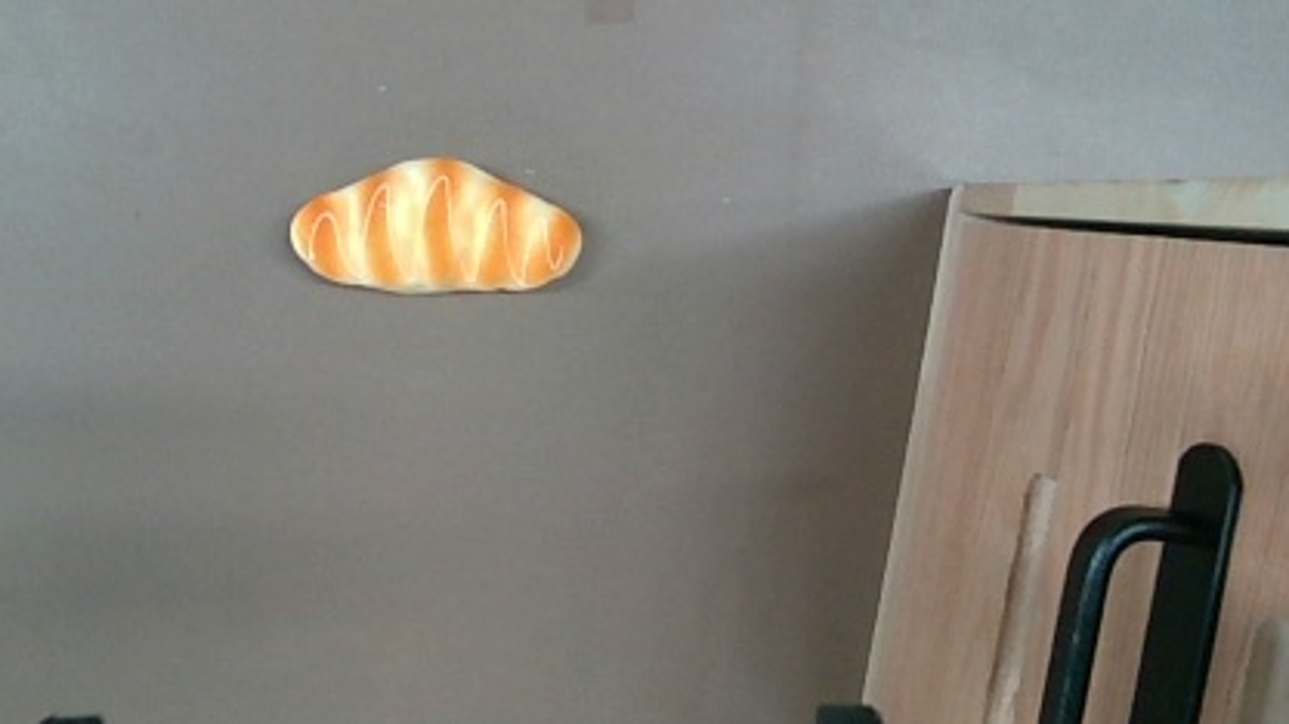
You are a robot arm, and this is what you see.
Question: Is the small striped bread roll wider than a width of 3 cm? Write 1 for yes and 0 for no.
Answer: 1

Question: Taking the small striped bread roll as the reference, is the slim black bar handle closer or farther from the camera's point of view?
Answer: closer

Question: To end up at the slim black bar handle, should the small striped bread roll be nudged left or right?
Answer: right

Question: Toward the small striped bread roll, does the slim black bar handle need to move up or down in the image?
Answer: up

